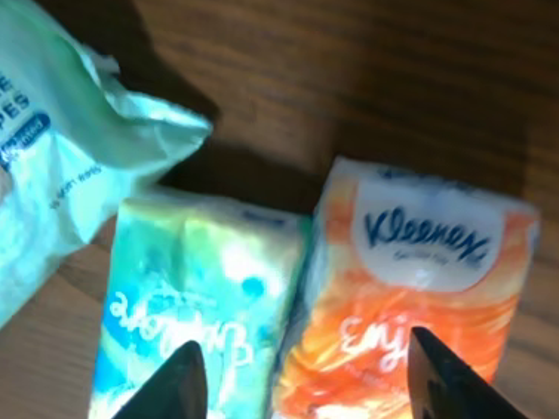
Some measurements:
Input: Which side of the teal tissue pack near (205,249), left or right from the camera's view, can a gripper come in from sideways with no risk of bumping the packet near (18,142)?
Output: right
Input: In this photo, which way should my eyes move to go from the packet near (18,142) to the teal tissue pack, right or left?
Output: right
